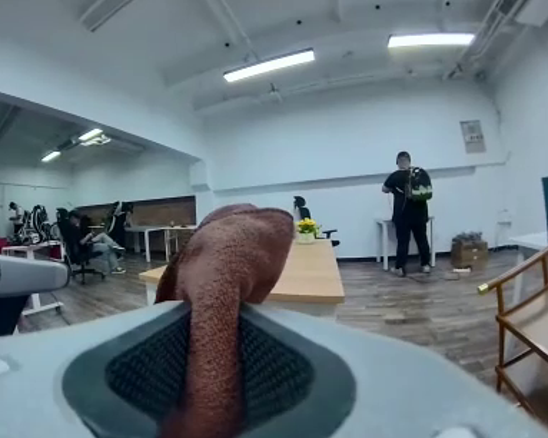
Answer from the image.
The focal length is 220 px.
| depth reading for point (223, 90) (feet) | 11.3 |
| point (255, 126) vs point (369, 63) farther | point (255, 126) |
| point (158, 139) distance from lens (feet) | 8.8 |
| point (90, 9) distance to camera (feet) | 3.7 |
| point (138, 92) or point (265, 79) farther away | point (265, 79) |
